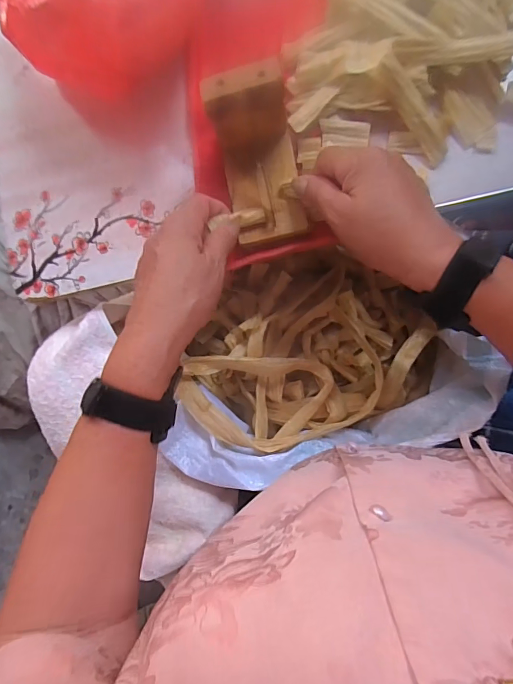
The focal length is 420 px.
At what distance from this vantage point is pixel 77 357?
400mm

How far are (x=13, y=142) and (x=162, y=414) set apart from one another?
329 mm

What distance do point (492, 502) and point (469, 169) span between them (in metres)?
0.260

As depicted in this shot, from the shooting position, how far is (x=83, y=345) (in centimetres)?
40.5

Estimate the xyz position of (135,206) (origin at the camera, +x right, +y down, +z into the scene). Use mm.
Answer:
(-113, -126, 394)

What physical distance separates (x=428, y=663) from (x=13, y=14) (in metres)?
0.491

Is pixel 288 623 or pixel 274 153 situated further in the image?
pixel 274 153

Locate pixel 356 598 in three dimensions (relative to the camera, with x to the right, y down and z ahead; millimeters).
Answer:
(44, 113, 186)

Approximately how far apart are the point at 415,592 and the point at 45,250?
40.5 centimetres

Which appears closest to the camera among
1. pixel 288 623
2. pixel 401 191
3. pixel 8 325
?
pixel 288 623

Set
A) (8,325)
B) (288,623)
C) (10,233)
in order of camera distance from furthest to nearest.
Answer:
(8,325) → (10,233) → (288,623)

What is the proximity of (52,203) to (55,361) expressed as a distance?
0.504 feet

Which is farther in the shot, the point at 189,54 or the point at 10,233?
the point at 10,233

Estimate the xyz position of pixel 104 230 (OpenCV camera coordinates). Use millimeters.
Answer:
(-144, -106, 401)

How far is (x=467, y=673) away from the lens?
0.156m

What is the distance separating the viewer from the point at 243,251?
359 millimetres

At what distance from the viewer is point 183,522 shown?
1.301 ft

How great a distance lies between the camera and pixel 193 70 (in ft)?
1.256

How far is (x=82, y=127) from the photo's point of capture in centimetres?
40.5

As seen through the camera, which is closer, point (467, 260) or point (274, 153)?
point (467, 260)

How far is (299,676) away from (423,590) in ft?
0.213

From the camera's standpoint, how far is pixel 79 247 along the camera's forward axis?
40.3 cm

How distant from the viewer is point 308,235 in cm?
35.1
